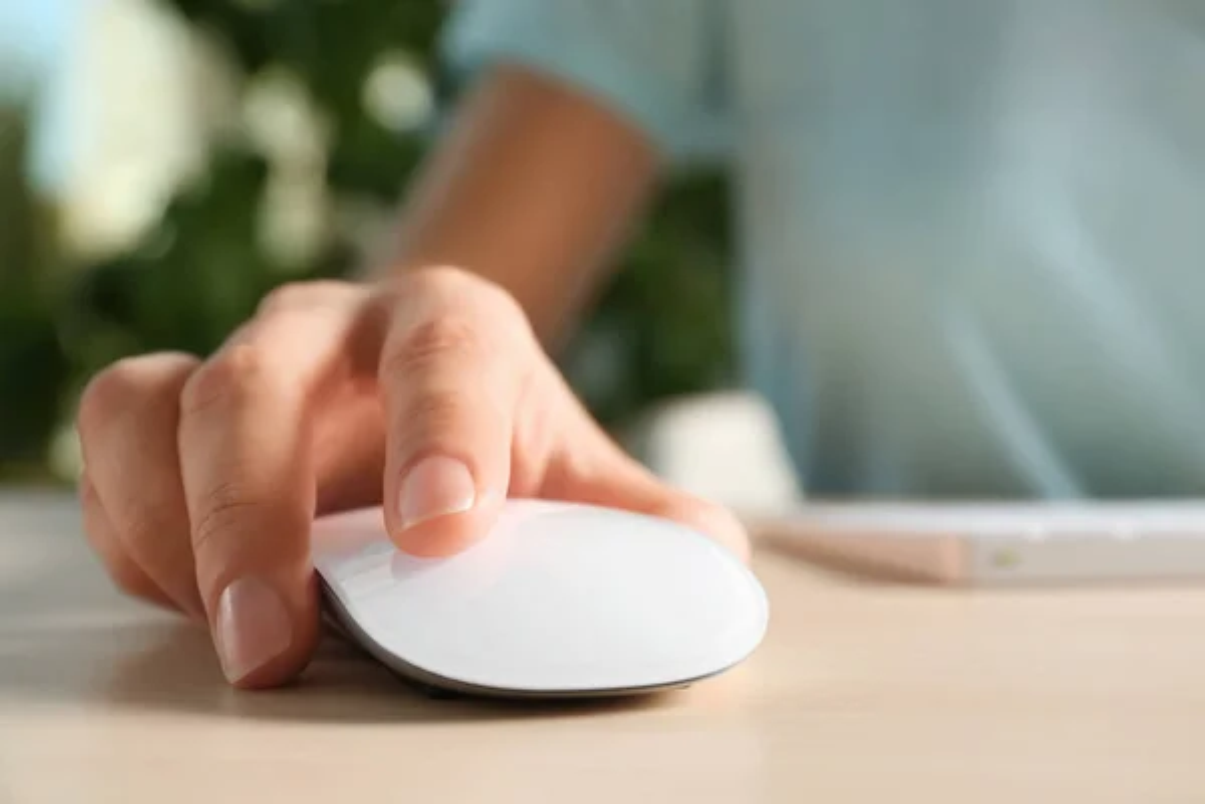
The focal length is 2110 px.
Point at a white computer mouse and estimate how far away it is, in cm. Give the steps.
Position in the image: (543, 601)
Edges: (326, 593), (768, 614)
Span in the image = √((768 - 326)² + (614 - 593)²) = 442 px
Actual span ≈ 6.8 cm
Distance from the camera = focal length · actual span / span in the image = 2110 · 6.8 / 442 = 32.5 cm
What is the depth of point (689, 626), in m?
0.324
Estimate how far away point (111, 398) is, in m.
0.387
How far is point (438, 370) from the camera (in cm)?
35.2
